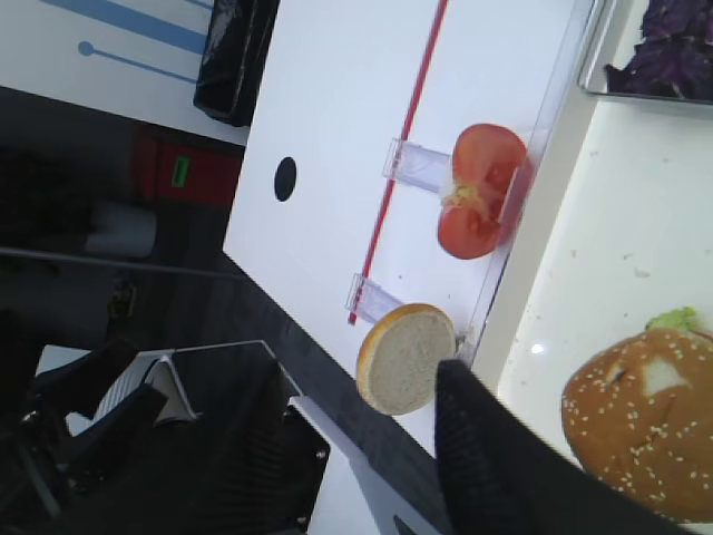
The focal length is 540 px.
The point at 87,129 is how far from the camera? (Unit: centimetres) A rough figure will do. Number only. 281
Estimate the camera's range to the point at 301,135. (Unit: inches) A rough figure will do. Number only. 27
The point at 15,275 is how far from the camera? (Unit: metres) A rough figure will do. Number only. 3.28
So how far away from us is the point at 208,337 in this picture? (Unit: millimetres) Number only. 2665
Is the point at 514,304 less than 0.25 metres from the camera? No.
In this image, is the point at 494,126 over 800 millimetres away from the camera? No.
